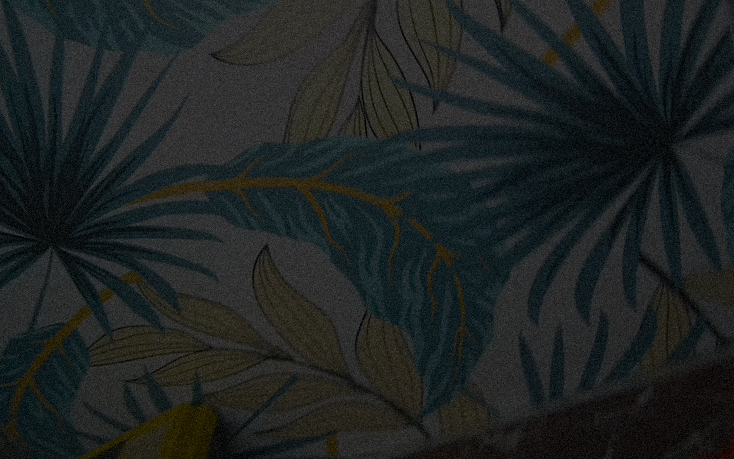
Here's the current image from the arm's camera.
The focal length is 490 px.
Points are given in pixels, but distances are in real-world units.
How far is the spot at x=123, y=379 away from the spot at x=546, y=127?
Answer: About 72.1 centimeters
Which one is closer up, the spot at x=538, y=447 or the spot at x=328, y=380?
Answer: The spot at x=538, y=447
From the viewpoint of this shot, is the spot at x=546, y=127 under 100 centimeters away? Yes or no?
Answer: Yes
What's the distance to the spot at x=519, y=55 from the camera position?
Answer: About 53.7 centimeters
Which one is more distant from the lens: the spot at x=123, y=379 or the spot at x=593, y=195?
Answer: The spot at x=123, y=379
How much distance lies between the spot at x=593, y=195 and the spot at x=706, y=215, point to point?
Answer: About 14.3 centimeters
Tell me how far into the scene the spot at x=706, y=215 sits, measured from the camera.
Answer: About 56.9 centimeters
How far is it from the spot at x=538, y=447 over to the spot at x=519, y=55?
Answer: About 45.8 centimeters
